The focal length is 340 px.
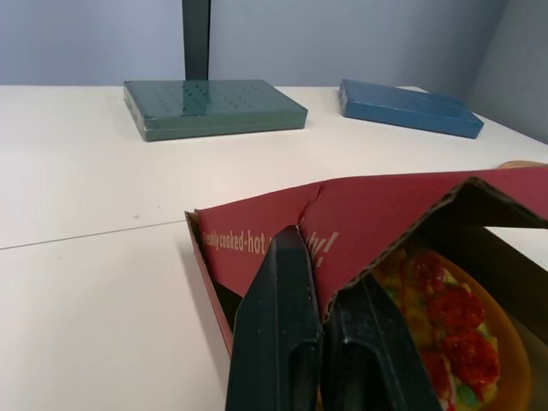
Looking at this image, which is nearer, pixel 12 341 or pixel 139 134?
pixel 12 341

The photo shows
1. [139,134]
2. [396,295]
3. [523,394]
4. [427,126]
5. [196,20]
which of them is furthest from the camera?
[196,20]

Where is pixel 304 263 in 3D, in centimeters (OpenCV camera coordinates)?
(0.6, 1.1, 7.1)

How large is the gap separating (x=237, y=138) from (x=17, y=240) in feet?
0.915

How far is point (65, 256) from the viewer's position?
246 millimetres

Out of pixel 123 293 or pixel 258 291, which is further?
pixel 123 293

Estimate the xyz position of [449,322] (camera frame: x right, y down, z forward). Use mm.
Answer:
(112, 74, 220)

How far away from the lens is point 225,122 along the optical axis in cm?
45.5

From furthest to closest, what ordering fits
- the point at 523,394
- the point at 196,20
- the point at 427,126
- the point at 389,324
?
the point at 196,20
the point at 427,126
the point at 523,394
the point at 389,324

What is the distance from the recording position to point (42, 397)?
17.0 centimetres

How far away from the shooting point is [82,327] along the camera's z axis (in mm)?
204

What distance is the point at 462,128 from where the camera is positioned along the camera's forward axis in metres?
0.580

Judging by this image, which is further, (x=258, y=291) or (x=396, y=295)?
(x=396, y=295)

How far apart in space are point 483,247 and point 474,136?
0.392m

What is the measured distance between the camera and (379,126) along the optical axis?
0.578 meters

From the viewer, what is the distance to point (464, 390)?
185 mm

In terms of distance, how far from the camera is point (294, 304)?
63 millimetres

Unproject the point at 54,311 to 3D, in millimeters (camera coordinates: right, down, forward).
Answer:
(-140, 64, 210)

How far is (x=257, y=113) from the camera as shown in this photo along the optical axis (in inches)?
18.61

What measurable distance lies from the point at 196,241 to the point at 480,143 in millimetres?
543

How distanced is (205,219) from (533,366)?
0.240 metres

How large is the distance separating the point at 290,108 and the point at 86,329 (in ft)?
1.304

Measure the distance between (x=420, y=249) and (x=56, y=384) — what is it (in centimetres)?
25.8
